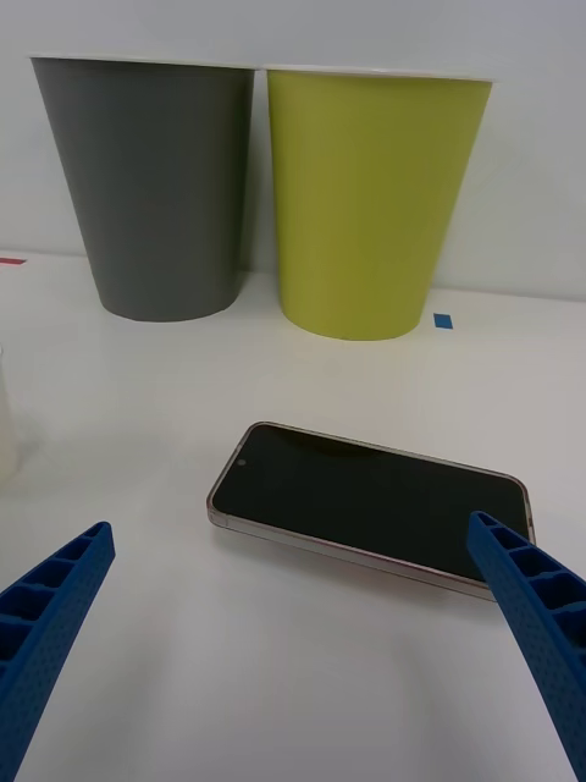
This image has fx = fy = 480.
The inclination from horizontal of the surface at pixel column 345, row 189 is 82°.
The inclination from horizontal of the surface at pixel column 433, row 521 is 0°.
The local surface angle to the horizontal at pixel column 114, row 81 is 78°.
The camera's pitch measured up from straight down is 57°.
